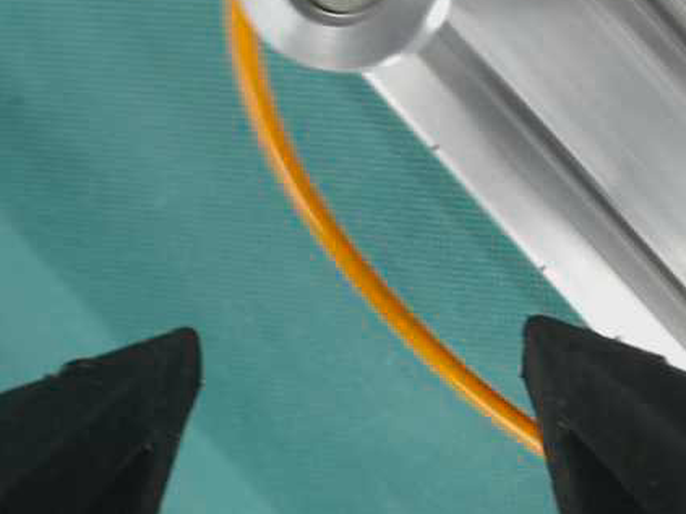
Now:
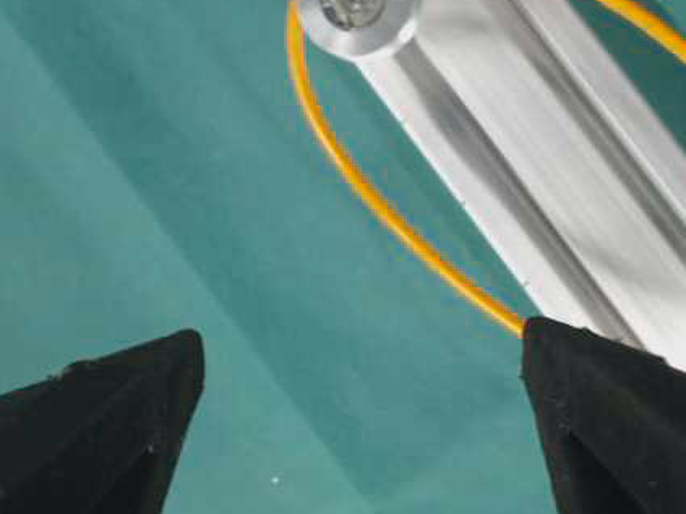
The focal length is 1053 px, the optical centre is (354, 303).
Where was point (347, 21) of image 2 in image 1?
[331, 5]
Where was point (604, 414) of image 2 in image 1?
on the gripper
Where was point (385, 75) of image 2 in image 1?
[398, 73]
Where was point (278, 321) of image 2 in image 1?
[272, 436]
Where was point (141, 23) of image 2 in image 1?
[20, 16]
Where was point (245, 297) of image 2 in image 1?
[221, 405]
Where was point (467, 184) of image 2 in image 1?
[546, 236]
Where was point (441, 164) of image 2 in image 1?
[502, 208]
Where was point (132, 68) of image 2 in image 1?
[15, 86]
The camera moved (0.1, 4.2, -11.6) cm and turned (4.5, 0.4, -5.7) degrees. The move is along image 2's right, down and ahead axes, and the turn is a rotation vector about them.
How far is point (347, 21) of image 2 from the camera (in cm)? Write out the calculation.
In image 1: (331, 5)
Lens distortion: small
With the camera's turn undone = (331, 5) rotated by (-4.5, -0.4, 5.7) degrees = (349, 91)
Shift in y = 91 - 21 = 70 px
Pixels from centre = 91 - 303 = -212 px
Depth = (focal length * move down - pixels from centre * move ahead) / shift = (1053 * 4.2 - (-212) * (-11.6)) / 70 = (4422.6 - 2459.2) / 70 = 1963.4 / 70 = 28.0 cm
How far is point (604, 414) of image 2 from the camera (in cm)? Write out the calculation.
In image 1: it moves with the camera, so can't triangulate
Depth by eye ≈ 11.4 cm
